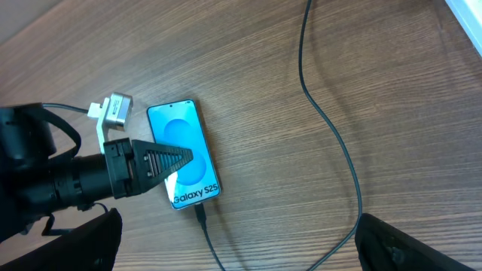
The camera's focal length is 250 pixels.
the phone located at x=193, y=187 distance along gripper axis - 0.20 metres
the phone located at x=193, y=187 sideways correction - left: 0.06 metres
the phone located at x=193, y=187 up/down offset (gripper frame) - down: 0.13 metres
